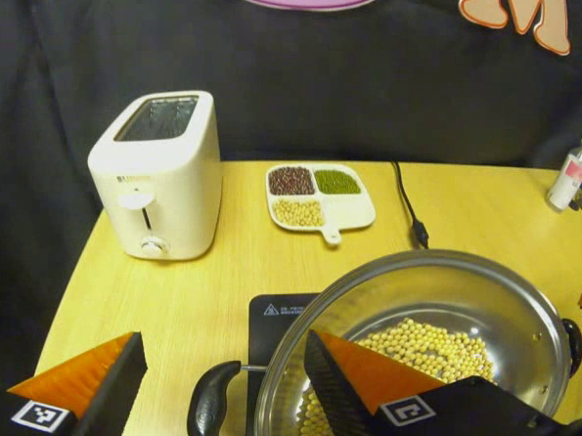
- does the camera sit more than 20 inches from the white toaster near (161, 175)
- no
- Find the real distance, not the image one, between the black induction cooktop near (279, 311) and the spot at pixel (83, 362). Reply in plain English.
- 8 inches or so.
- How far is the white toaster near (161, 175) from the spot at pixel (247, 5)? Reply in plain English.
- Straight line: 13 inches.
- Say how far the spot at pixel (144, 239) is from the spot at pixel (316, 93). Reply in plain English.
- It's about 14 inches.
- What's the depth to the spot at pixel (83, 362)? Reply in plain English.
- Estimated at 4 inches.
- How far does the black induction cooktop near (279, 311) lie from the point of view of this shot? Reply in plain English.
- The camera is 11 inches from the black induction cooktop near (279, 311).
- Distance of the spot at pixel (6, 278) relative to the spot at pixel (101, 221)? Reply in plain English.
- Approximately 9 inches.
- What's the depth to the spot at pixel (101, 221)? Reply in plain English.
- 15 inches from the camera.
